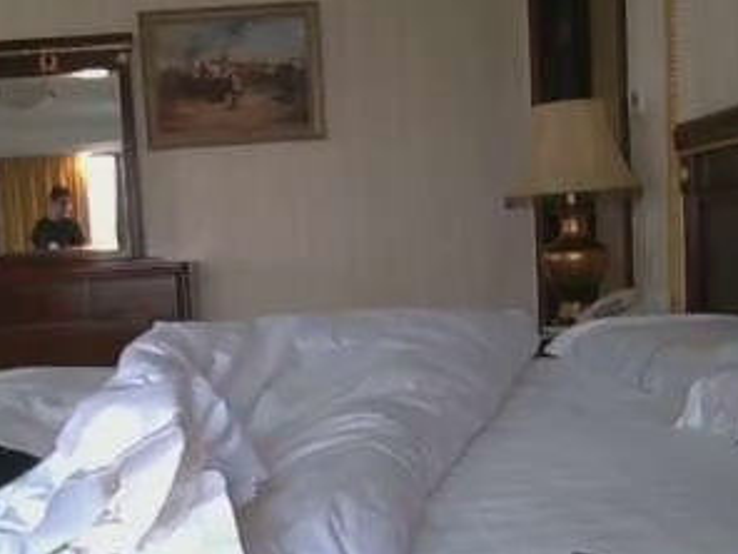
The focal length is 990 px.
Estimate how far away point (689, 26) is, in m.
2.769
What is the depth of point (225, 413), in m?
0.900
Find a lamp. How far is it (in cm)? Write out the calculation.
Pixel: (577, 160)
Opposite edges: (556, 102), (604, 275)
Span in the image = √((604 − 556)² + (275 − 102)²) = 180 px
Actual span ≈ 57.6 cm
Depth = focal length × actual span ÷ span in the image = 990 × 57.6 ÷ 180 = 316.8 cm
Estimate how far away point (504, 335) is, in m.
2.010
